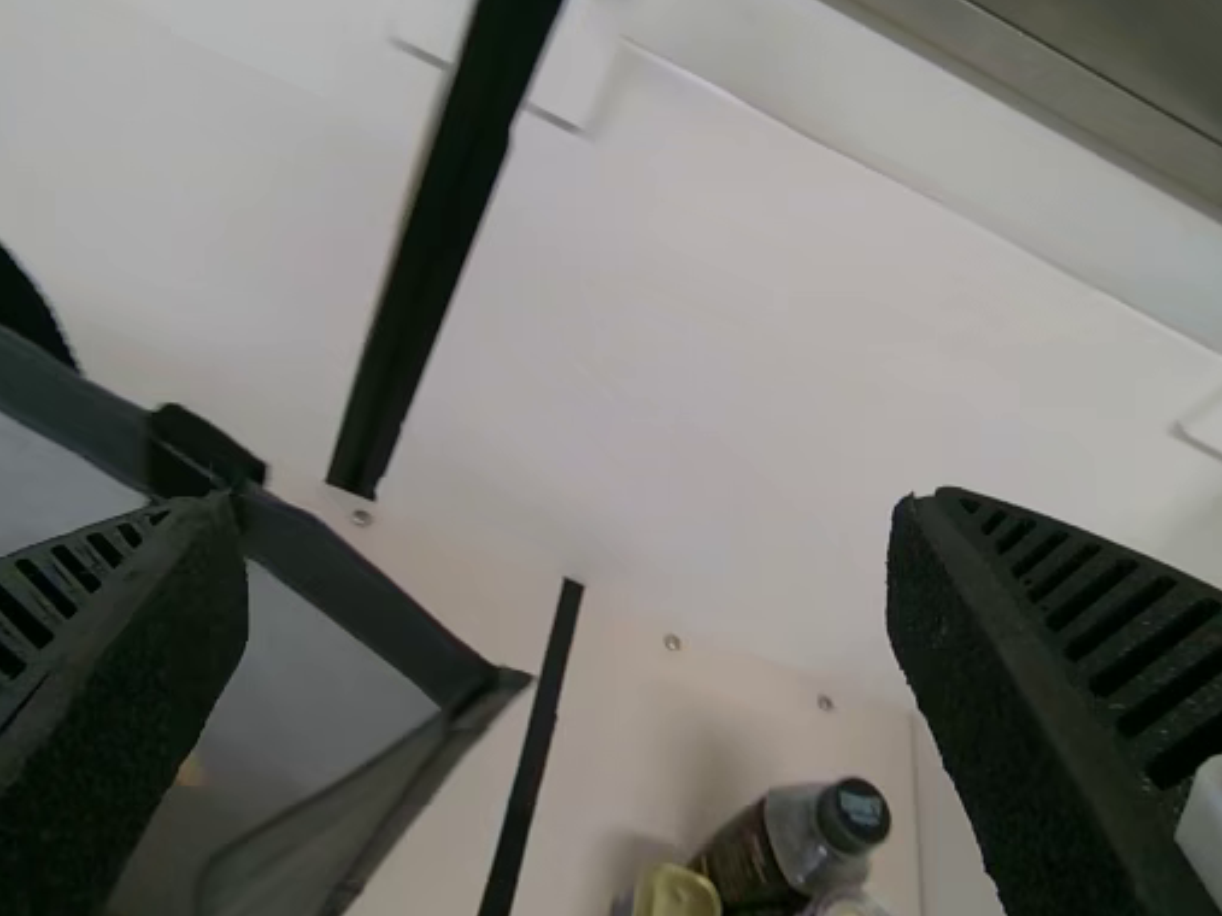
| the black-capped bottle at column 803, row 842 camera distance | 53.2 centimeters |
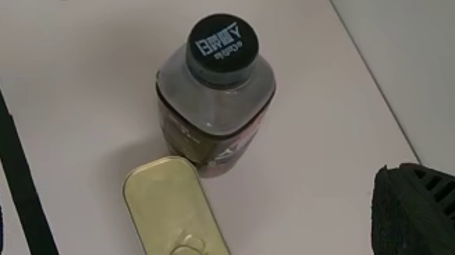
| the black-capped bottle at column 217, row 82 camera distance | 30.4 centimeters |
